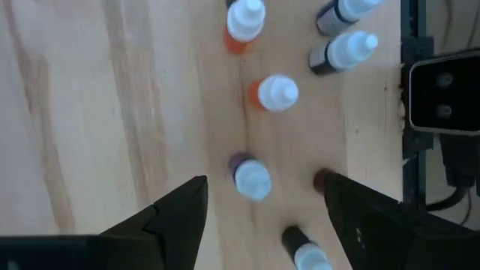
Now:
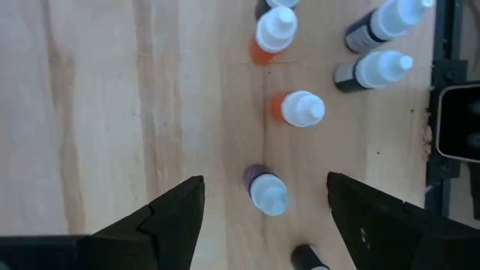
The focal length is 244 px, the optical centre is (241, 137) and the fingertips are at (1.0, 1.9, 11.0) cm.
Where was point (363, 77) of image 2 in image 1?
[334, 59]
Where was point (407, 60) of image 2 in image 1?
[373, 39]
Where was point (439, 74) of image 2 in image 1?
[408, 51]
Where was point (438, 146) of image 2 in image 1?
[411, 120]
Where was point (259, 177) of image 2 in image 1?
[242, 164]
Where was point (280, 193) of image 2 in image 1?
[263, 178]
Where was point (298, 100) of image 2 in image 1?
[272, 84]
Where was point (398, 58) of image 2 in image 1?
[365, 37]
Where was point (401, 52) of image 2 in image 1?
[367, 32]
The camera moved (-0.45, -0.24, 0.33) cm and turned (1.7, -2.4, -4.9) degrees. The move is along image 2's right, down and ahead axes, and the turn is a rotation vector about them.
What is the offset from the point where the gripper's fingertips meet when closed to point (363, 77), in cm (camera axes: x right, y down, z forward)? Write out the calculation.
In image 1: (334, 59)
Lens distortion: small
Without the rotation = (334, 59) rotated by (-1.7, 2.4, 4.9) degrees = (351, 74)
Parallax in x = 351 - 363 = -12 px
Pixels from centre = 351 - 241 = 110 px
Depth = (focal length * move right - pixels from centre * move ahead) / parallax = (244 * (-0.45) - 110 * 0.33) / (-12) = (-109.8 - 36.3) / (-12) = -146.1 / (-12) = 12.2 cm
Right of the camera = (x - centre x) * depth / focal length = (363 - 241) * 12.2 / 244 = 6.1 cm
Down from the camera = (y - centre y) * depth / focal length = (77 - 137) * 12.2 / 244 = -3.0 cm
From the fingertips = (right, down, depth) - fingertips = (6.1, -3.0, 12.2) - (1.0, 1.9, 11.0) = (5.1, -4.9, 1.2) cm
If I closed now, would that point be between the fingertips? no
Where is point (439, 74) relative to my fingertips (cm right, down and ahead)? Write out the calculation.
In image 1: (408, 51)
Lens distortion: small
Without the rotation = (408, 51) rotated by (-1.7, 2.4, 4.9) degrees = (428, 72)
Parallax in x = 428 - 439 = -11 px
Pixels from centre = 428 - 241 = 187 px
Depth = (focal length * move right - pixels from centre * move ahead) / parallax = (244 * (-0.45) - 187 * 0.33) / (-11) = (-109.8 - 61.71) / (-11) = -171.51 / (-11) = 15.6 cm
Right of the camera: about 12.9 cm
Down from the camera: about -4.1 cm
From the fingertips = (right, down, depth) - fingertips = (12.9, -4.1, 15.6) - (1.0, 1.9, 11.0) = (11.9, -6.0, 4.6) cm
If I closed now, would that point be between the fingertips? no
